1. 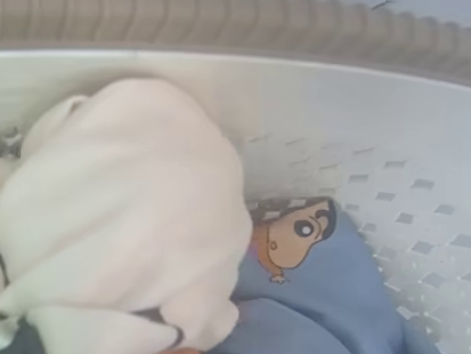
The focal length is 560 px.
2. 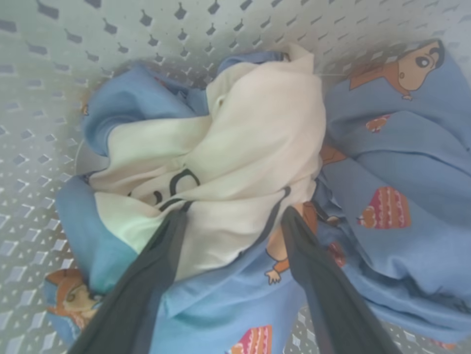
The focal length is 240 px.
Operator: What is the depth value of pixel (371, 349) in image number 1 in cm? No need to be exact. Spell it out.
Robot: Eighteen centimetres.
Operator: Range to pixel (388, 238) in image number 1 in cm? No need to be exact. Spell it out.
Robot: Twenty centimetres.
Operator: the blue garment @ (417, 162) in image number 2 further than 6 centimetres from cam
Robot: Yes.
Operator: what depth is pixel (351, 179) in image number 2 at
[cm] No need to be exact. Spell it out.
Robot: Twelve centimetres.
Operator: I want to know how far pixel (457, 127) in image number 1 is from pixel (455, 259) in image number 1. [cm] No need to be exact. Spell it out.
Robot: Five centimetres.
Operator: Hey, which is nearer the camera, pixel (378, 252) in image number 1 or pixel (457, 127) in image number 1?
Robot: Pixel (457, 127) in image number 1.
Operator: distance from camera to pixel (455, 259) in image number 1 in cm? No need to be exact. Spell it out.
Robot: Nineteen centimetres.
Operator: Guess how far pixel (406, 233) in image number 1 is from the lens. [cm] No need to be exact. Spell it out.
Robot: Nineteen centimetres.
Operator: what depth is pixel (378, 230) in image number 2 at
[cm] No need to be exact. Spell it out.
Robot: Ten centimetres.
